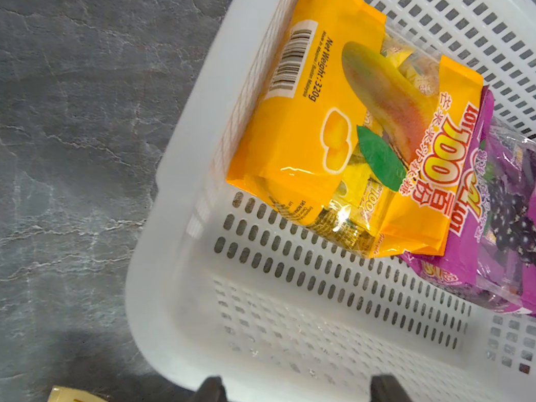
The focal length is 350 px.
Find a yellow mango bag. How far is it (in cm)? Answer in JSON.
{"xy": [330, 124], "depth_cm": 20.3}
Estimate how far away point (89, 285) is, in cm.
20.8
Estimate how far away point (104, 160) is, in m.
0.215
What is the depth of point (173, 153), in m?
0.134
